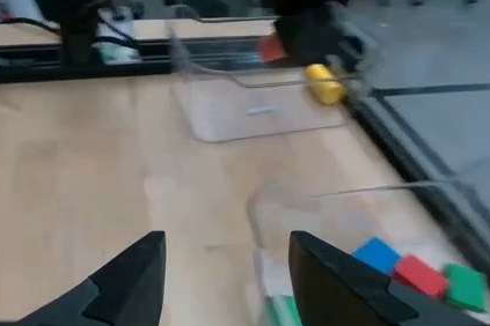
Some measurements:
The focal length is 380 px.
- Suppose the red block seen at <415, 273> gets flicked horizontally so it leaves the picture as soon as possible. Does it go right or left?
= right
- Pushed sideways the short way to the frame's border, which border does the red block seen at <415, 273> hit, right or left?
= right
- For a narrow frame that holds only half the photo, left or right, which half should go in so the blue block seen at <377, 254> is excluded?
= left
